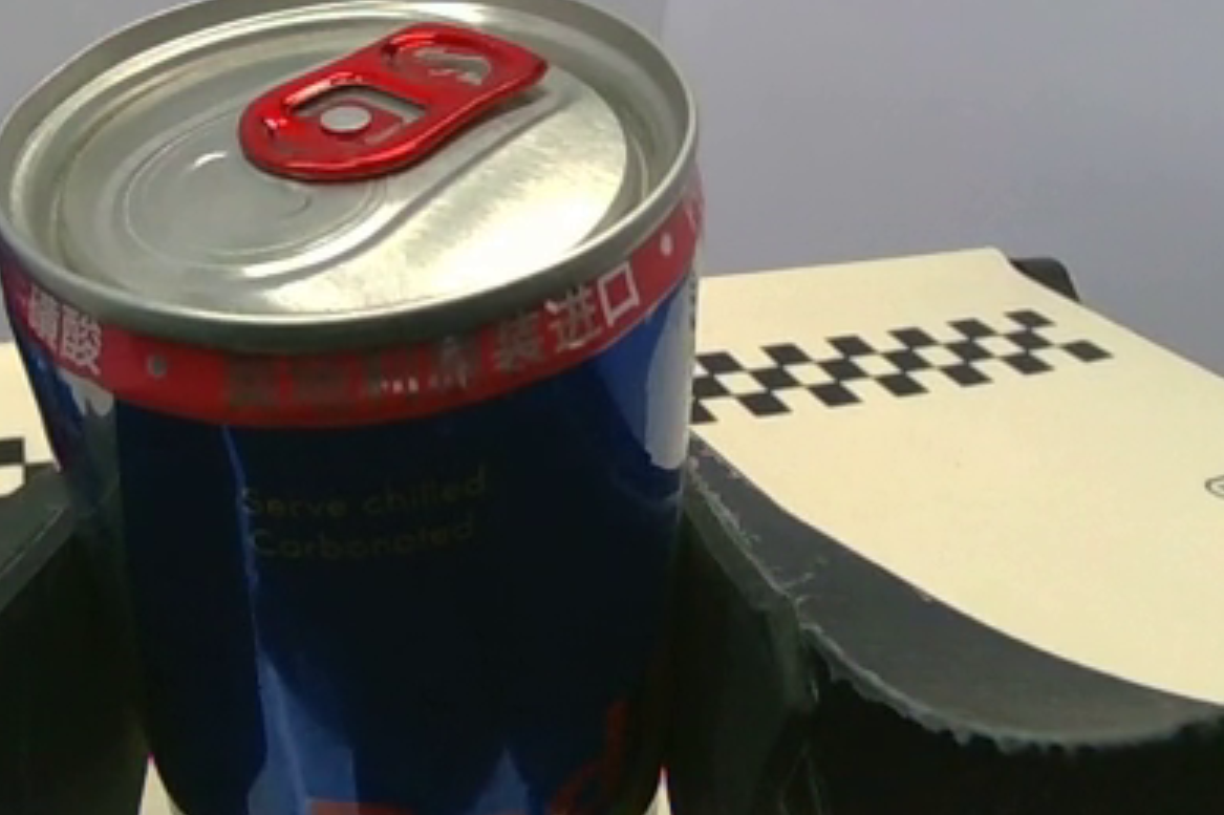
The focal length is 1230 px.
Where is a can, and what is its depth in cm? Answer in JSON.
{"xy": [347, 237], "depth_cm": 7.9}
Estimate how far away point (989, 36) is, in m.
0.542
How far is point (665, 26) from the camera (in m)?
0.681
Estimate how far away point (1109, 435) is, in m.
0.345
